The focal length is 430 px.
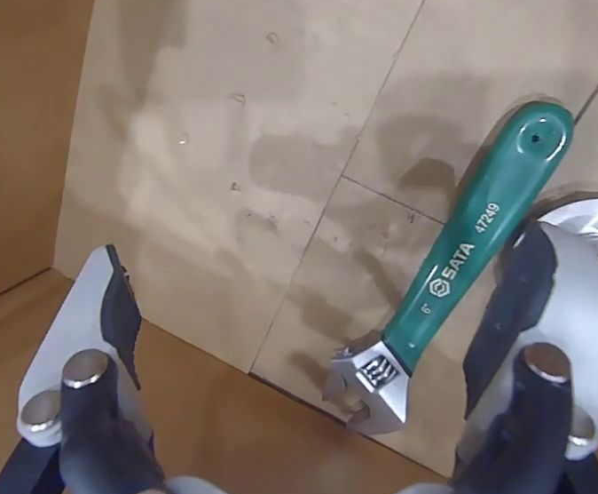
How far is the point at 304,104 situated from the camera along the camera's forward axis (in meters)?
0.15

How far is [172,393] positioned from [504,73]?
0.18 m

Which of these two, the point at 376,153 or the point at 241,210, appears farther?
the point at 241,210

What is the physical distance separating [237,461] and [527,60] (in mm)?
182

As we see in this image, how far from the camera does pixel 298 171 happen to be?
0.17 m

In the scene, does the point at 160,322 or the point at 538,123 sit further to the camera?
the point at 160,322

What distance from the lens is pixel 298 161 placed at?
0.535 feet

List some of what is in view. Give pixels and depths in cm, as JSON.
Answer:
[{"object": "green-handled wrench", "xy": [475, 254], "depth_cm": 14.9}, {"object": "box floor", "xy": [297, 51], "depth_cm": 14.8}]

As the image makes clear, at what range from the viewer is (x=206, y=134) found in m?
0.17

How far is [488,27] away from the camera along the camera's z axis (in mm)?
128

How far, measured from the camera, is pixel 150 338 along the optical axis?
208 millimetres

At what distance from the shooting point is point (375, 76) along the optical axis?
144 millimetres

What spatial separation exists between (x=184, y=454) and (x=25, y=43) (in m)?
0.16

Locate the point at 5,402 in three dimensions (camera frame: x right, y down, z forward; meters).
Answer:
(-0.108, 0.057, 0.157)

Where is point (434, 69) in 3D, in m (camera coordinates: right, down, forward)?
(0.043, -0.058, 0.137)

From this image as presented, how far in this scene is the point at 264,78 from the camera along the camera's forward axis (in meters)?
0.15

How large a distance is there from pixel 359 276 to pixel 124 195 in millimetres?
111

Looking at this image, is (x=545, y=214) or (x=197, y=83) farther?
(x=197, y=83)
